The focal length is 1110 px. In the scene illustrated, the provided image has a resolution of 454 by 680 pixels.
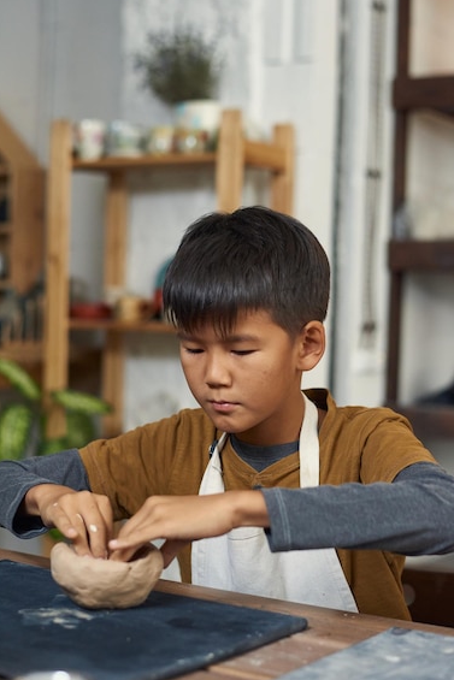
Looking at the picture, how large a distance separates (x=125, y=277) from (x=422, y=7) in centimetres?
140

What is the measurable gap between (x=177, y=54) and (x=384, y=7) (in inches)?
29.5

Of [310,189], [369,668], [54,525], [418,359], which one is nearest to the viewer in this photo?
[369,668]

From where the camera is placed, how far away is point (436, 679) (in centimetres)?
101

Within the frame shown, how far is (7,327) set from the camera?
392cm

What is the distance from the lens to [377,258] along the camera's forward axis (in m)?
3.68

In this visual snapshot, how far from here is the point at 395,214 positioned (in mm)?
3731

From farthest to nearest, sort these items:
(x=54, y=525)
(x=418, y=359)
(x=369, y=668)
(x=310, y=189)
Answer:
(x=418, y=359) > (x=310, y=189) > (x=54, y=525) > (x=369, y=668)

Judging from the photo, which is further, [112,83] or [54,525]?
[112,83]

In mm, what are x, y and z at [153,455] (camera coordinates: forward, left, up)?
(1718, 114, -179)

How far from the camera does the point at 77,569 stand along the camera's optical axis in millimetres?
1209

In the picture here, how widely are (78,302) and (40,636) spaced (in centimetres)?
302

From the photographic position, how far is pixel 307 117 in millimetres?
3397

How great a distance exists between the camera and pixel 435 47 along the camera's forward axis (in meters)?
4.00

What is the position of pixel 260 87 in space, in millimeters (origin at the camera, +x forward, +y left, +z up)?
(3442, -104, 783)

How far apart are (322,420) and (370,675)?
66cm

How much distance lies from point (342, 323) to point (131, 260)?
72 centimetres

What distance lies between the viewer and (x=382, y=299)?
3.73 metres

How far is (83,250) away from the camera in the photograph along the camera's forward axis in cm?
420

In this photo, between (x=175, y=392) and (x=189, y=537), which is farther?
(x=175, y=392)

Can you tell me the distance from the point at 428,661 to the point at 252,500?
0.85 feet

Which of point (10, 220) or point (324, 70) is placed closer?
point (324, 70)

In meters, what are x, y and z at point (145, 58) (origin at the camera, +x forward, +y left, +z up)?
(3.56, 0.26, 0.90)
